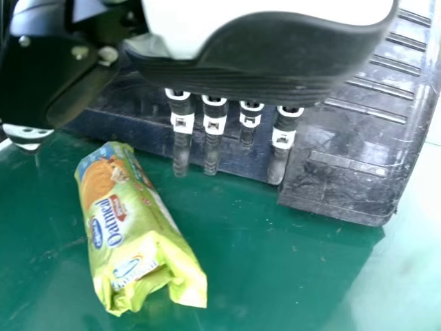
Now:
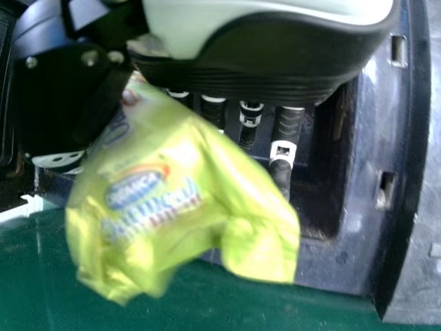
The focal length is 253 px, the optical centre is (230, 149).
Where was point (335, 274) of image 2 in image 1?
[248, 164]
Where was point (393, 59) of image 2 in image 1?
hidden
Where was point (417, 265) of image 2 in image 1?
[298, 164]
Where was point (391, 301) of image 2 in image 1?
[282, 189]
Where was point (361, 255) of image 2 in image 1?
[265, 152]
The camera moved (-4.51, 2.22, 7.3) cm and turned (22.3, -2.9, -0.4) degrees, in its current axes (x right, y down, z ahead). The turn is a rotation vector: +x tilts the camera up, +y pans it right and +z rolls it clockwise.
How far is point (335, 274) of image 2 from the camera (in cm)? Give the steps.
Match in image 1: (248, 164)
Lens distortion: too large to triangulate
Depth ≈ 15.9 cm
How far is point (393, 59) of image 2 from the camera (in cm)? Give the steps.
Match in image 1: hidden, so can't triangulate
Depth ≈ 13.3 cm
